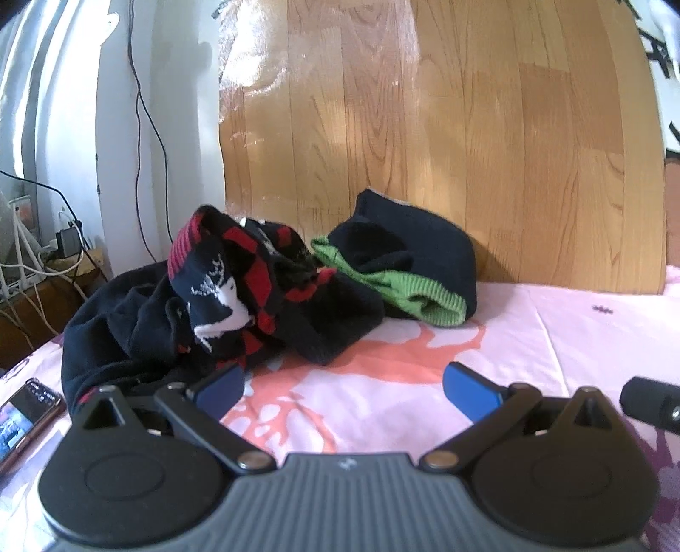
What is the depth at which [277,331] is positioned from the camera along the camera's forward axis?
23.4cm

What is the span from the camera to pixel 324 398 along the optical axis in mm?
209

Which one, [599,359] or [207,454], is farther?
[599,359]

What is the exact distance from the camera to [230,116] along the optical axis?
1.555 feet

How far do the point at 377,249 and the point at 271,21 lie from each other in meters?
0.436

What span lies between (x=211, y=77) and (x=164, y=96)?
0.152 meters

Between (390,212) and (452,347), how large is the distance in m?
0.201

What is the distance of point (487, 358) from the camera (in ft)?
0.821

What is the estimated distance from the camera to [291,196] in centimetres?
49.7

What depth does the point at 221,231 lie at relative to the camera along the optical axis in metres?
0.187

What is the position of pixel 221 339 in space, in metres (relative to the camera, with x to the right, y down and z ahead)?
(-0.086, 0.037, 0.210)

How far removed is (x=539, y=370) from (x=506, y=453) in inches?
8.50

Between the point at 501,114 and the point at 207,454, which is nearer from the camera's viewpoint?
the point at 207,454

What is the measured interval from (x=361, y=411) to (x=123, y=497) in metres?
0.173

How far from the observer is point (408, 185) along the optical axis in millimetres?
436

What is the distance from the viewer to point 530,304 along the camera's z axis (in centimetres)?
34.7

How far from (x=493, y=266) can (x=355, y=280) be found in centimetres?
24.3

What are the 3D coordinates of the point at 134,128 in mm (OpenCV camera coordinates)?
(-464, -349, 523)

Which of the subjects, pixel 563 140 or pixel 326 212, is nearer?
pixel 563 140

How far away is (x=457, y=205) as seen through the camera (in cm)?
42.4

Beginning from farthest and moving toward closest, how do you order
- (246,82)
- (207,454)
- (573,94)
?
1. (246,82)
2. (573,94)
3. (207,454)

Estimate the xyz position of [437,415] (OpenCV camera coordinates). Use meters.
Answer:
(0.061, 0.085, 0.191)

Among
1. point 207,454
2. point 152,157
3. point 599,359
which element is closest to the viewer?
point 207,454
